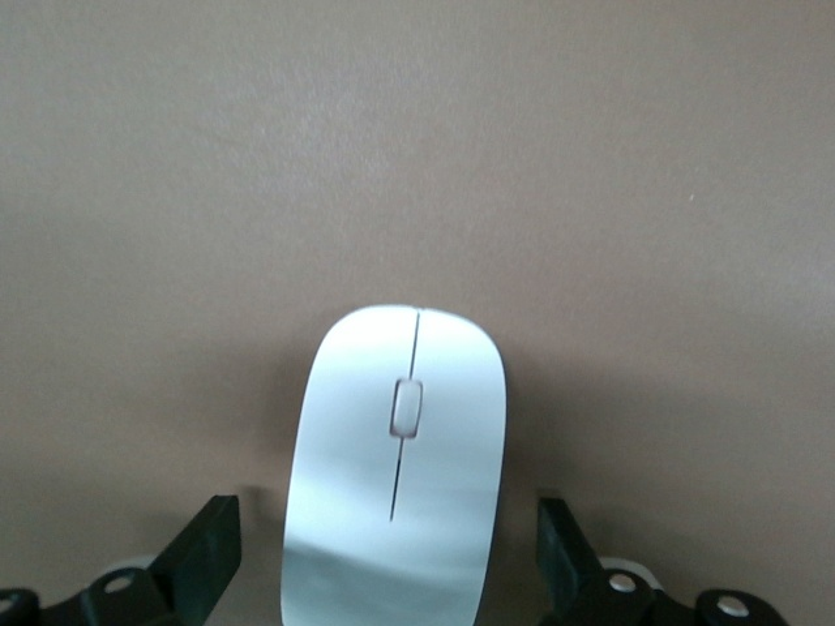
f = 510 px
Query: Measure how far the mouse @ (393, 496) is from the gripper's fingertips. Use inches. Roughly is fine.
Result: My estimate: 1 in.
